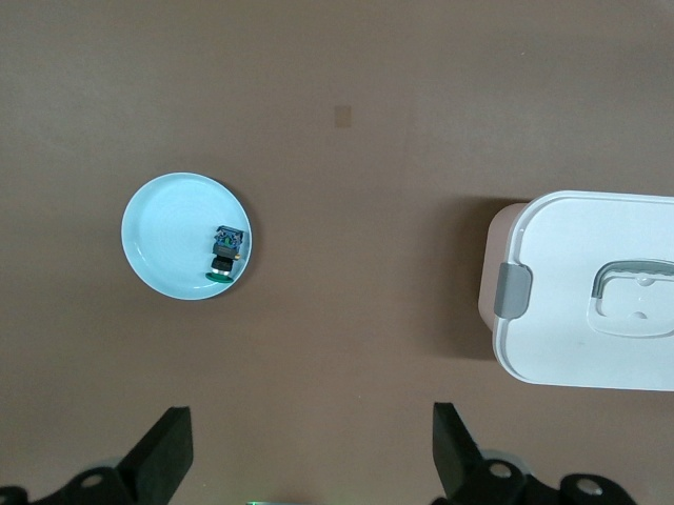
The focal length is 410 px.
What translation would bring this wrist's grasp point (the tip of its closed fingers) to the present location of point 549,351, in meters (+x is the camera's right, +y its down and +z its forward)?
(0.263, 0.053, 0.326)

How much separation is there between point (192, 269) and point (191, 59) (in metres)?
0.30

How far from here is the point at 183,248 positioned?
604 mm

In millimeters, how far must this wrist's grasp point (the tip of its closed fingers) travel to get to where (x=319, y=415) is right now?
539

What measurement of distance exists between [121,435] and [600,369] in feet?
2.35

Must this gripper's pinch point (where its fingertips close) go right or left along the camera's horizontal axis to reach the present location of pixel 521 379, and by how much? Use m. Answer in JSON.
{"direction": "right", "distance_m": 0.233}

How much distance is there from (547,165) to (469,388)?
0.37 meters

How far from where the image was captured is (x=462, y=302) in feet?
2.08

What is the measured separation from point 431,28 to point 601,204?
1.055 feet

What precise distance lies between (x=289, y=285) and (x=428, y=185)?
25.5 centimetres

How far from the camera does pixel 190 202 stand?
59.2 centimetres

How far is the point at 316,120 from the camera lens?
57.5 cm

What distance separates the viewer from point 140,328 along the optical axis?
2.060ft

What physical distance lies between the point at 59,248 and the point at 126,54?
297 millimetres

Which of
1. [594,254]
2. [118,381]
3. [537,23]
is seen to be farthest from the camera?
[118,381]

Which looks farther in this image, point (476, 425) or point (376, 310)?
point (476, 425)

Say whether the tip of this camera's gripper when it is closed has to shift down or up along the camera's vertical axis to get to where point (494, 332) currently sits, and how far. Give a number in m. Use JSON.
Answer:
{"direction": "down", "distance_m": 0.030}

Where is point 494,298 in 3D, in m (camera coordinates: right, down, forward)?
(0.186, 0.050, 0.491)

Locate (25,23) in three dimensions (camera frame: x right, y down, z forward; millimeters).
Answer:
(-418, -310, 541)

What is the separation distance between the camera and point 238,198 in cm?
59.4

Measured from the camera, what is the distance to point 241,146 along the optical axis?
58.0 cm

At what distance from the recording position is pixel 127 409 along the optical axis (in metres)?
0.65

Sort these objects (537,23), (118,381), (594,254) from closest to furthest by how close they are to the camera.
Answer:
1. (594,254)
2. (537,23)
3. (118,381)

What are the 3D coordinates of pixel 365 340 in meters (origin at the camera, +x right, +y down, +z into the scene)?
(0.040, 0.131, 0.642)

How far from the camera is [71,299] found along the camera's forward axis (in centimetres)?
61.5

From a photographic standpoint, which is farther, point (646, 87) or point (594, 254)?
point (646, 87)
